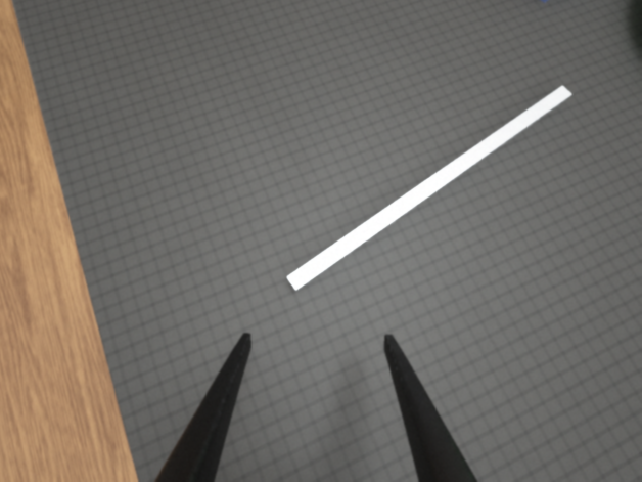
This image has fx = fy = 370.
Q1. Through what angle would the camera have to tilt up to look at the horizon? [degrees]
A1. 73°.

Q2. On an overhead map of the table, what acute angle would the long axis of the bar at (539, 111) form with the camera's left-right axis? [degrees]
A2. 36°.

